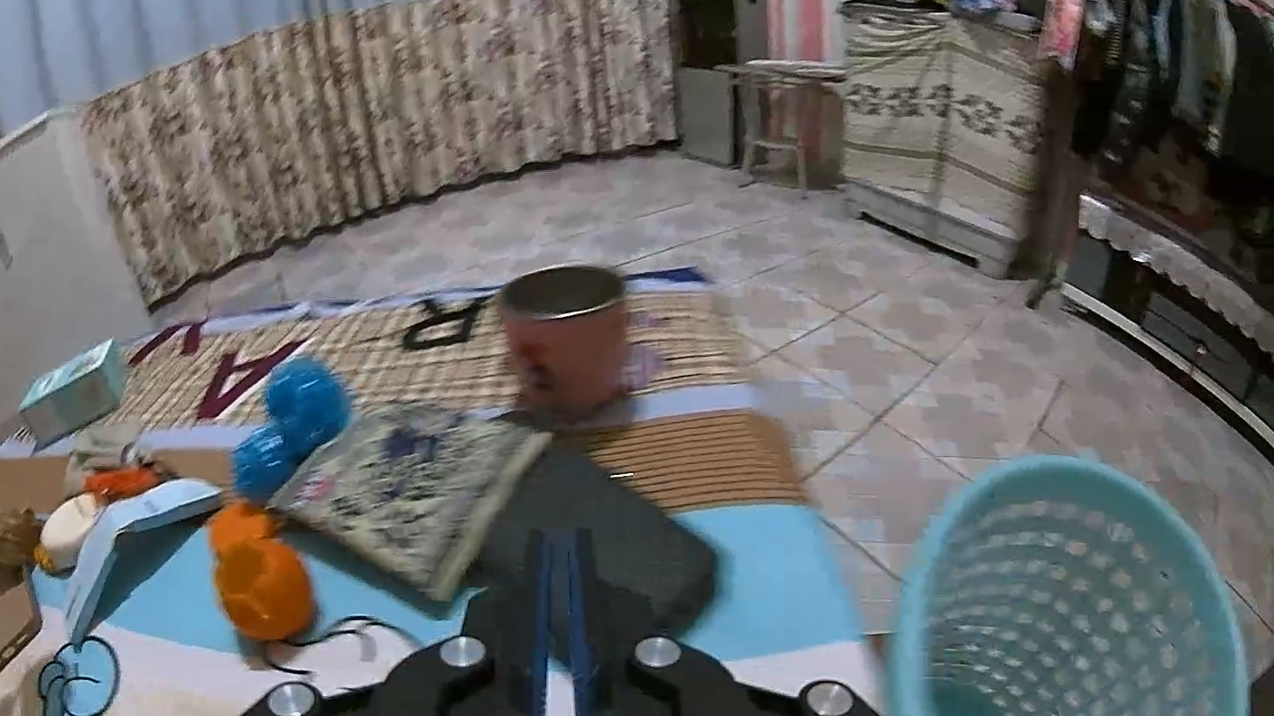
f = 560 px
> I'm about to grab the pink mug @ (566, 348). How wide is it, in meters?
0.067 meters wide.
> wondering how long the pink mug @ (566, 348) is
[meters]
0.099 meters or so.
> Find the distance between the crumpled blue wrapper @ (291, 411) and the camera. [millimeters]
Somewhere near 298 millimeters.
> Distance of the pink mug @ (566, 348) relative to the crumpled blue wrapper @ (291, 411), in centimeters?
Roughly 16.3 centimeters in a straight line.
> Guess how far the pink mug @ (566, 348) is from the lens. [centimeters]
29.4 centimeters from the camera.
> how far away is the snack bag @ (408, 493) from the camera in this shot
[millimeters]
The depth is 257 millimeters.
